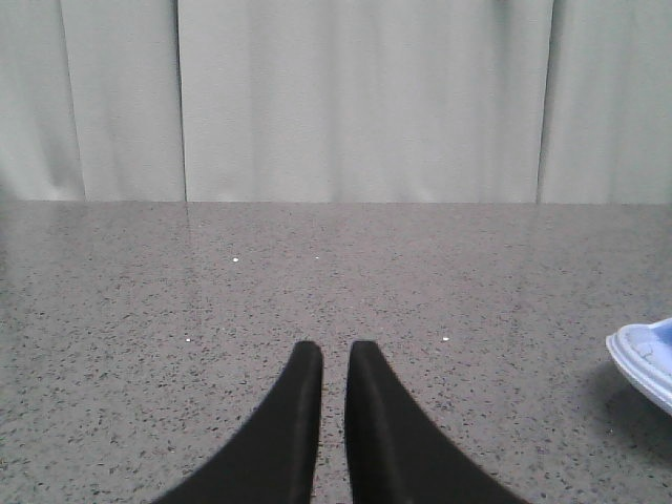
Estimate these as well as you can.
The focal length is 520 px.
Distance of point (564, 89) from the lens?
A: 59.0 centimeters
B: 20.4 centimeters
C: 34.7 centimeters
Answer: A
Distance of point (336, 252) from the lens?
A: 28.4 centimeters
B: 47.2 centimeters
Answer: B
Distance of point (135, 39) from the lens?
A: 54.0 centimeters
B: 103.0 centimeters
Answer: A
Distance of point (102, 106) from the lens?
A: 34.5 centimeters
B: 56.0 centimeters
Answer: B
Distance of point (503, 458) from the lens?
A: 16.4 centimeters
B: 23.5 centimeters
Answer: B
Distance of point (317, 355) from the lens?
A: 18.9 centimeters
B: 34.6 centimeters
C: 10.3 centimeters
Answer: C
